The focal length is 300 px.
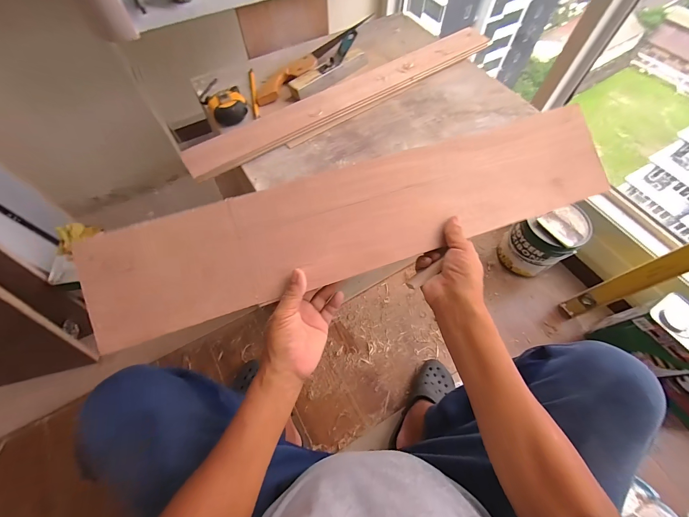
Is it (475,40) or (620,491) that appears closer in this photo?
(620,491)

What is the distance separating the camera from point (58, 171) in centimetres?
102.0

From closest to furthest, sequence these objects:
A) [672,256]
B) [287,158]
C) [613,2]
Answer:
[287,158] → [613,2] → [672,256]

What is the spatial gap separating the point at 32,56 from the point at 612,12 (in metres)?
1.693

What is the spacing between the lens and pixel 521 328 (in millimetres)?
905

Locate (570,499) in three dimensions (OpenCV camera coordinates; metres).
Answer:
(0.222, 0.236, 0.293)

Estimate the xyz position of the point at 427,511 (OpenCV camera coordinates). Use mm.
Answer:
(78, 238, 281)

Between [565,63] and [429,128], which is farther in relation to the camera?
[565,63]

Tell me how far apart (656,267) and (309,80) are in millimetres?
968

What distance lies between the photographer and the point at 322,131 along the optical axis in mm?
607

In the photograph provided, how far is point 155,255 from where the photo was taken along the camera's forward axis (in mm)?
375

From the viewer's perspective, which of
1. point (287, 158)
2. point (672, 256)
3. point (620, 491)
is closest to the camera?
point (620, 491)

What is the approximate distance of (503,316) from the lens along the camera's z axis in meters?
0.930

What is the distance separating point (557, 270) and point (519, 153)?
27.83 inches

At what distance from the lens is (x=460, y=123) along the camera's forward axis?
0.627 meters

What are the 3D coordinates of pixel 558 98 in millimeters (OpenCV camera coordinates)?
(600, -446, 835)

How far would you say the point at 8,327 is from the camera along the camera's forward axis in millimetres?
908

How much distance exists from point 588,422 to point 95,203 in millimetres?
1451

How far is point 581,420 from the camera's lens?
0.375 metres

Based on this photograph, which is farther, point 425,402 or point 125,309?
point 425,402

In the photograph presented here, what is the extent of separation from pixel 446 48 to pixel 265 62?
1.434 feet

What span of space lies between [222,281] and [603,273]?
1.059m

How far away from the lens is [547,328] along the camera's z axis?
0.917m
